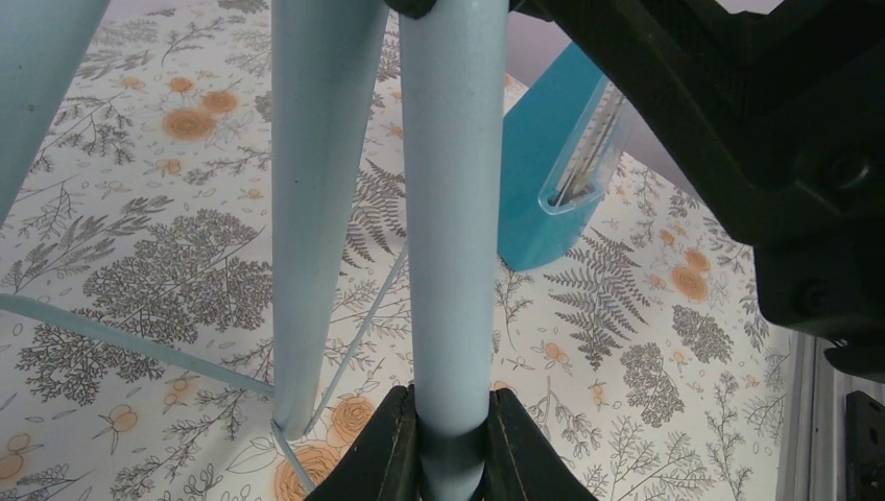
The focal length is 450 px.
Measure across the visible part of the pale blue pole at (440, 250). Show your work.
Real size ≈ 1.4 cm
Edge pixels: (409, 250), (496, 250)
Size in pixels = 496 - 409 = 87 px
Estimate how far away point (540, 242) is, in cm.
37.0
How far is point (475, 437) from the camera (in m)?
0.07
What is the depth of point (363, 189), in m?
0.40
